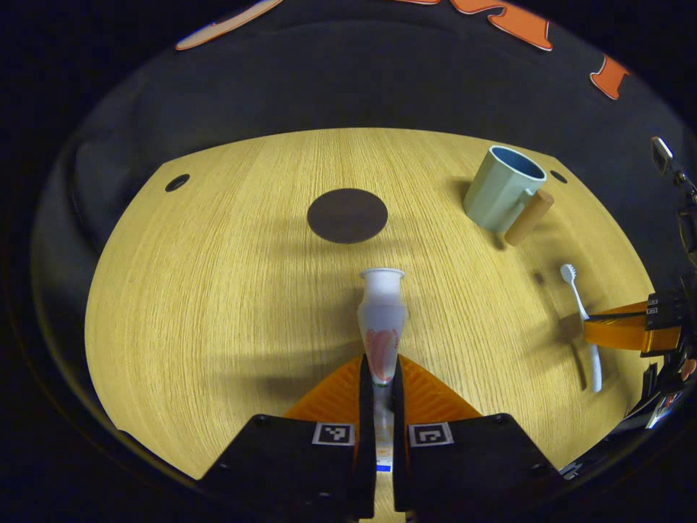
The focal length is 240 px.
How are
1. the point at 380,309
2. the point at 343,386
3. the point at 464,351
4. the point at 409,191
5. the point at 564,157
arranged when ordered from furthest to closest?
the point at 564,157, the point at 409,191, the point at 464,351, the point at 380,309, the point at 343,386

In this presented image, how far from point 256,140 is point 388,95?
30.8 cm

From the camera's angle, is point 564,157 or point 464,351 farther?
point 564,157

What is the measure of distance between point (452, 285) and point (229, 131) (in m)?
0.546

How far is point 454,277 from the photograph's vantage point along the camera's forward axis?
0.237 m

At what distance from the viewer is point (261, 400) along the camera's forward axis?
0.556 feet

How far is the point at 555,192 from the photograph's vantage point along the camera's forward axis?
353 mm

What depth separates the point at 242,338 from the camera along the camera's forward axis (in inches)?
8.24

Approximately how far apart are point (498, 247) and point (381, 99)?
1.340 feet

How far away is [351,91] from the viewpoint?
13.70 inches

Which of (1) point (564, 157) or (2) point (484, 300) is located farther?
(1) point (564, 157)

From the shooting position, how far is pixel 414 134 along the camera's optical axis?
444 millimetres

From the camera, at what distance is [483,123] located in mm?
412

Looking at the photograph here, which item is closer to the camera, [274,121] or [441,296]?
[441,296]

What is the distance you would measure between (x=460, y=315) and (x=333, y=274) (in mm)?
141

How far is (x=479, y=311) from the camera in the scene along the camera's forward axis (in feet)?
0.692

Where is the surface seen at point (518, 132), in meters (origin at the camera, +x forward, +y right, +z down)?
(0.416, 0.446, -0.417)

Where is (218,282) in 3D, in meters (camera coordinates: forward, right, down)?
(0.248, -0.158, 0.027)

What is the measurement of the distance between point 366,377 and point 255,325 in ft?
0.511

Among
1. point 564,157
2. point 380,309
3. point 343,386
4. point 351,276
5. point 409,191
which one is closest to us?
point 343,386

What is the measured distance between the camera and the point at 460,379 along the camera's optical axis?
170 mm

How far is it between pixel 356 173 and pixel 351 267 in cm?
20.0

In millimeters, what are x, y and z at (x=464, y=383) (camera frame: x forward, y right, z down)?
(167, 103, 130)
